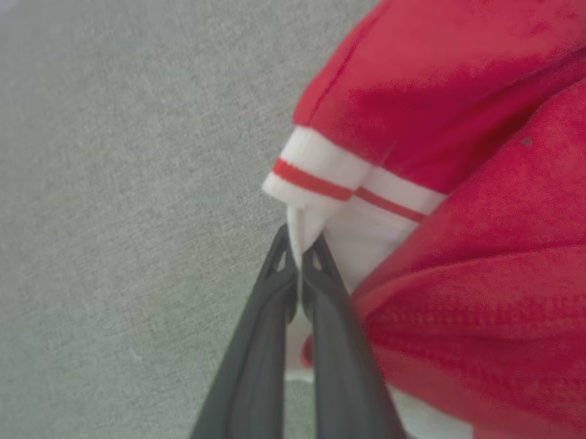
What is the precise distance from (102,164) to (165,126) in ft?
0.138

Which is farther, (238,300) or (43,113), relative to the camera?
(43,113)

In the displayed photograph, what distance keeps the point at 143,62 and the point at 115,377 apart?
163mm

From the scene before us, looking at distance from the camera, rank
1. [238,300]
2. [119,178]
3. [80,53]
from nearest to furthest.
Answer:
[238,300] < [119,178] < [80,53]

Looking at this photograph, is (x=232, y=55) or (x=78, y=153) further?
(x=78, y=153)

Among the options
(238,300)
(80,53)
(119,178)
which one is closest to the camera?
(238,300)

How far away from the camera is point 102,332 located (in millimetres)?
153

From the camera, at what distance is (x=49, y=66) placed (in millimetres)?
185

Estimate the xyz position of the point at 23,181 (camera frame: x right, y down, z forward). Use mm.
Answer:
(-161, -23, 180)

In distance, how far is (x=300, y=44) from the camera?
13.3 centimetres

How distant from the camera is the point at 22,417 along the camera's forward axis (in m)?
0.172

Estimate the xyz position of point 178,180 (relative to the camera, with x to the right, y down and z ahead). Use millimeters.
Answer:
(-55, -19, 145)

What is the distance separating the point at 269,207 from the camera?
0.430 ft

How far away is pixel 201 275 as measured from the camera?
0.138 meters

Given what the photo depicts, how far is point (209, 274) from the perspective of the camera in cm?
13.7

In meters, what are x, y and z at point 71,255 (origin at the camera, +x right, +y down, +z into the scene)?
(-0.118, 0.019, 0.163)

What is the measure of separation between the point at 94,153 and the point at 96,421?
5.46 inches

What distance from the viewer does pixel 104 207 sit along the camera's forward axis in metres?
0.158

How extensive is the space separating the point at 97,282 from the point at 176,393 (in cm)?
6.8

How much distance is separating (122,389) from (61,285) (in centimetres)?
6.4

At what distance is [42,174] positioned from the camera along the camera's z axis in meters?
0.175

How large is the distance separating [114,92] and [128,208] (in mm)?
67

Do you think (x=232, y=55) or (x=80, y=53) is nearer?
(x=232, y=55)
